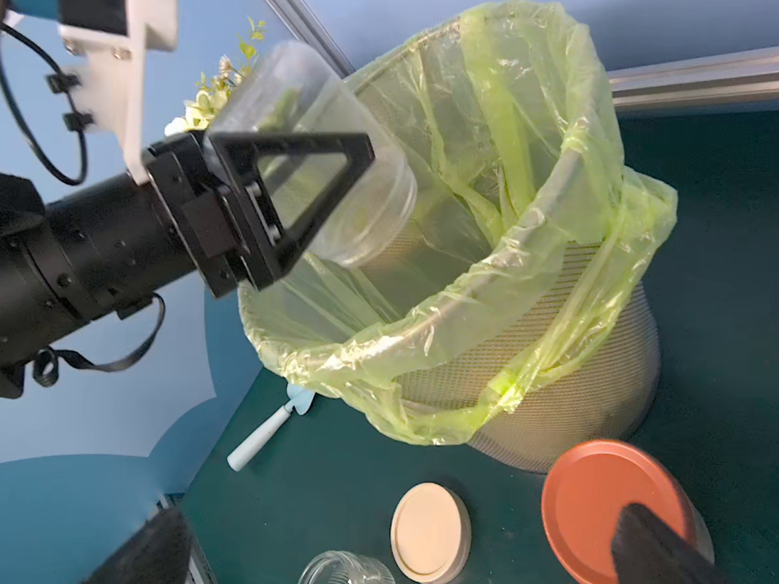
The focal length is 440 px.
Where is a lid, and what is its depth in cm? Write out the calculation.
Location: (607, 474)
Opposite edges: (557, 556), (666, 470)
Size in pixels = sqrt((666 - 557)^2 + (556 - 470)^2) = 139 px
Physical size: about 8.0 cm
Depth = focal length * physical size / size in pixels = 440 * 8.0 / 139 = 25.3 cm
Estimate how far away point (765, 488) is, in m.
0.314
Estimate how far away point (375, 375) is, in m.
0.206
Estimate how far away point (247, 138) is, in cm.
18.6
